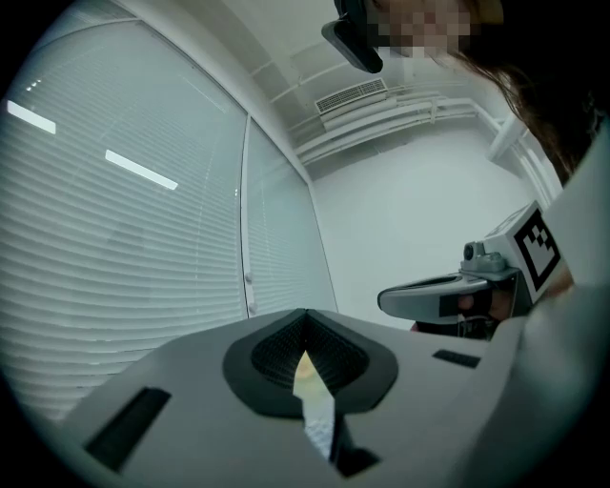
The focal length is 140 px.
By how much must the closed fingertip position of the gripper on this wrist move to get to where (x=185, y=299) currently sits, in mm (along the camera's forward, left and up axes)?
(163, 294, -85)

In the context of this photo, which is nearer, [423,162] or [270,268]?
[270,268]

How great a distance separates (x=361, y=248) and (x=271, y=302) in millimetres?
1115

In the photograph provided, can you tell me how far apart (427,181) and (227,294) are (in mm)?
2098

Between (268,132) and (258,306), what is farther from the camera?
(268,132)

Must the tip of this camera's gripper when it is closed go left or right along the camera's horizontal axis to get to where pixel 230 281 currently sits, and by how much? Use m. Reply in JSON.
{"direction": "left", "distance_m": 0.243}

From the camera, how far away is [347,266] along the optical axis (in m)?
1.383

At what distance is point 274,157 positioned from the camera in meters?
1.036

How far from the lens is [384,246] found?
4.314ft

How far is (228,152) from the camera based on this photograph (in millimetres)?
556

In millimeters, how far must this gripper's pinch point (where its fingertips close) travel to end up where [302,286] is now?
755

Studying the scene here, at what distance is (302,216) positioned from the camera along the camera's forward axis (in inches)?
47.44

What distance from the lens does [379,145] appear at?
172.4 cm

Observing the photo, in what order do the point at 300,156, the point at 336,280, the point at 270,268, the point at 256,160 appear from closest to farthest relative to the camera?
the point at 270,268
the point at 256,160
the point at 336,280
the point at 300,156

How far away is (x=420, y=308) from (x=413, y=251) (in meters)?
1.447

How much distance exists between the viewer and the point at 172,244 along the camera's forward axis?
280 mm

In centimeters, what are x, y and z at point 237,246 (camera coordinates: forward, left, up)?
(49.0, 24.1, -1.5)

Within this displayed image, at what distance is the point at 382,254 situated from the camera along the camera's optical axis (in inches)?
51.20

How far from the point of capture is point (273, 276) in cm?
62.0

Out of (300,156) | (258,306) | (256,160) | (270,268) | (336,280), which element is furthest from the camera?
(300,156)

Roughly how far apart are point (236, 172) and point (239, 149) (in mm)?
180

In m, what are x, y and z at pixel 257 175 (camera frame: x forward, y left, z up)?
(0.745, 0.264, 0.374)

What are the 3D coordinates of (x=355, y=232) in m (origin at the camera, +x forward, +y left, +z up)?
(1.474, -0.531, 0.109)

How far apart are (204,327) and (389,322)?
1375 millimetres

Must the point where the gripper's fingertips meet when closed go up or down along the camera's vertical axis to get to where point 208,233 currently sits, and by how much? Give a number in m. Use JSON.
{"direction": "up", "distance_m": 0.079}

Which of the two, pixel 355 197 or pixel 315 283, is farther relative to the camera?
pixel 355 197

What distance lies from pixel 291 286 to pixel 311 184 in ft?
4.778
